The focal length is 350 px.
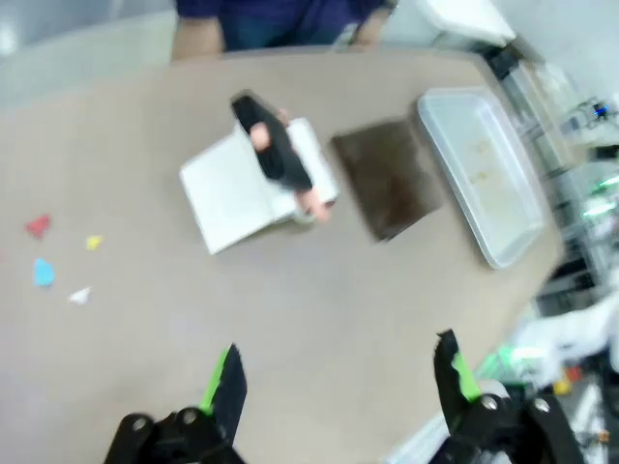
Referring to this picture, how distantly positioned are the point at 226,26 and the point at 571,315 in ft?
3.208

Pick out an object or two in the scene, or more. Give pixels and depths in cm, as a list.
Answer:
- table [163, 329]: 33.2 cm

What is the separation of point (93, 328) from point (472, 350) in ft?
1.802

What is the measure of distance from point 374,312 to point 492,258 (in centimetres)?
27.3

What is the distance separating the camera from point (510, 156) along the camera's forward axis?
741 millimetres

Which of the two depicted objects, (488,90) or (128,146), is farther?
(488,90)

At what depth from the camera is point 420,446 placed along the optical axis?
58.6 cm

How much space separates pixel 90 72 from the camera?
46.91 inches

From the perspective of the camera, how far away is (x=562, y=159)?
4.773 ft

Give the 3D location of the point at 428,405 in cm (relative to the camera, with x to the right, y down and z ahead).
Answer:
(17.5, 24.8, 45.6)

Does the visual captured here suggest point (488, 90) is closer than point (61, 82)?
Yes

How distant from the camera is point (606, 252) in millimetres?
1505

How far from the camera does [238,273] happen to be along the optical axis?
0.387m

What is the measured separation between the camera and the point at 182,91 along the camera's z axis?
412mm

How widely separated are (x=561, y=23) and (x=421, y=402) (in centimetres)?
367.5

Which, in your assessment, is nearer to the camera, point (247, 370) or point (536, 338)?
point (247, 370)

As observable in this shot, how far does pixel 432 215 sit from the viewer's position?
56.1 centimetres

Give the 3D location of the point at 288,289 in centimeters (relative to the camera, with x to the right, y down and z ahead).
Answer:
(-2.5, 6.2, 41.0)
